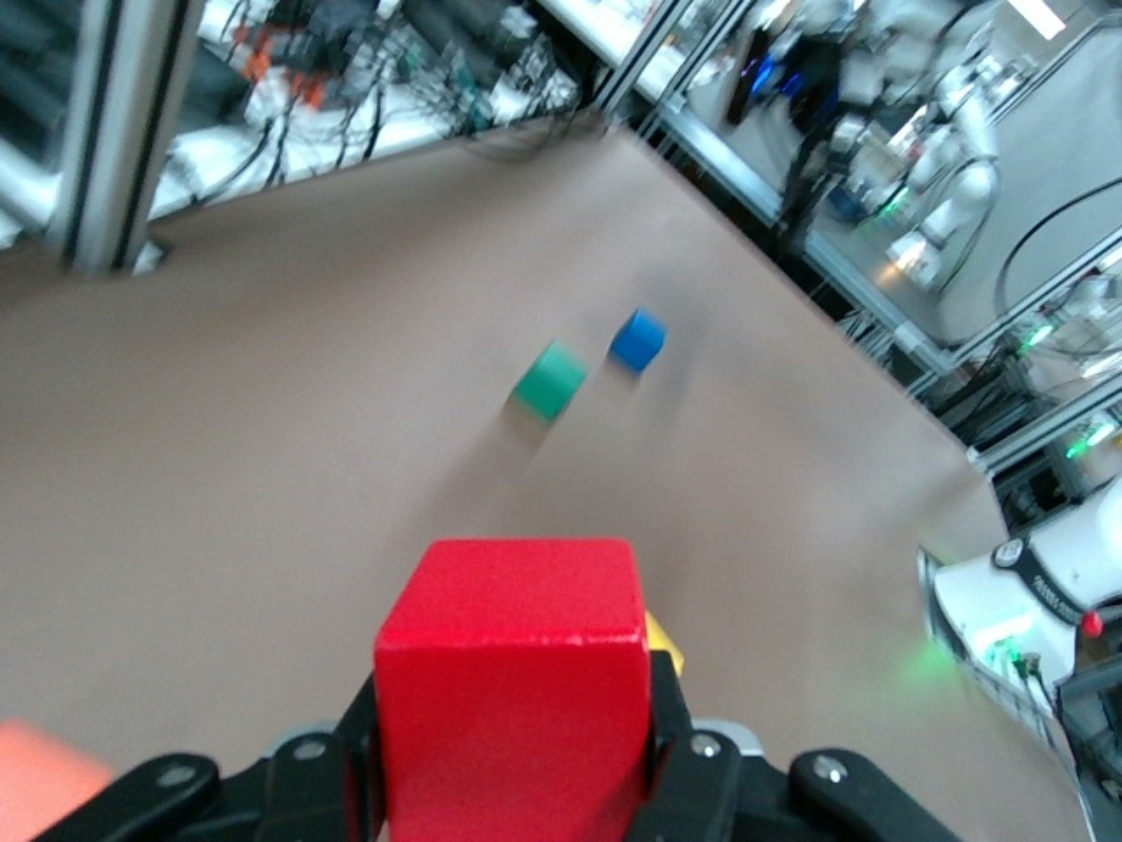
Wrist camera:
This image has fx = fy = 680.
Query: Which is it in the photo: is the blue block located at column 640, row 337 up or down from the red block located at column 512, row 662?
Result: Up.
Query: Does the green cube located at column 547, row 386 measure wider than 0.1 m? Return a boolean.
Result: False
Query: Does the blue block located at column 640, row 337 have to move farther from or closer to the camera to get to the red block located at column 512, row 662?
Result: Closer.
